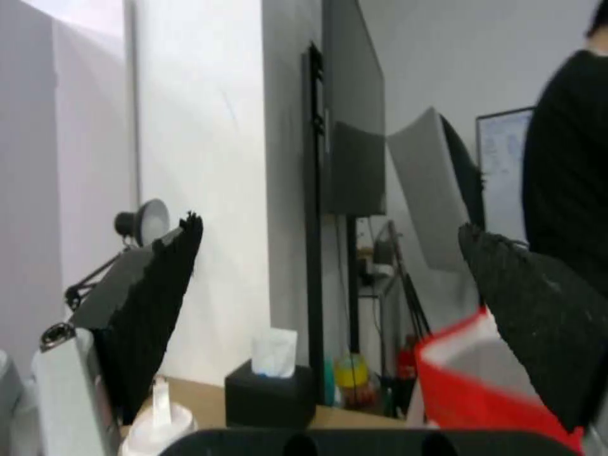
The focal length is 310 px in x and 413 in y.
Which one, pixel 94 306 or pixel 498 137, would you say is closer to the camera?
pixel 94 306

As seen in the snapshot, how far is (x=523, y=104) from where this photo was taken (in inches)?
98.44

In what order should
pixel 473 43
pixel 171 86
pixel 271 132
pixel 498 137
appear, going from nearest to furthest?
pixel 271 132
pixel 171 86
pixel 498 137
pixel 473 43

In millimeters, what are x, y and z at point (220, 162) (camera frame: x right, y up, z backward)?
(-268, 154, -985)

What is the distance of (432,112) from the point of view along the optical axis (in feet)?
4.812

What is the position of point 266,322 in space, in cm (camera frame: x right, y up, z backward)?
(-11.4, -21.5, -92.3)

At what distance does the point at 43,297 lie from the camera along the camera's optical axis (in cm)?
116.9

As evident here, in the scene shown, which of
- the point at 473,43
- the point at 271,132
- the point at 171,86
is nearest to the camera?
the point at 271,132

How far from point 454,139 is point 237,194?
1.171 metres

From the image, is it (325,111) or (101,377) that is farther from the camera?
(325,111)

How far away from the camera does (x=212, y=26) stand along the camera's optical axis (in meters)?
0.993

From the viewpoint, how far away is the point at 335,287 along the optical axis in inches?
55.85

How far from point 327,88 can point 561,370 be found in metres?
0.766

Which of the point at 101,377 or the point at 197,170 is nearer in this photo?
the point at 101,377

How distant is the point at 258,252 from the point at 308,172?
24.6cm

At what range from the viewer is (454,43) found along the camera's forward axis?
106.93 inches

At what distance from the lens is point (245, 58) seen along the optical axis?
94.3cm

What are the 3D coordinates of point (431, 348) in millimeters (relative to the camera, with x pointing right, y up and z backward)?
(139, -100, -334)

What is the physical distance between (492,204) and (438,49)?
1.188 metres

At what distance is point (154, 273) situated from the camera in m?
0.087

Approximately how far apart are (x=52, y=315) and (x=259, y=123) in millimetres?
1024

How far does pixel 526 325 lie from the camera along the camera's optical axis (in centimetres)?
9.1

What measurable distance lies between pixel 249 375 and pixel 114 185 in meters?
0.771
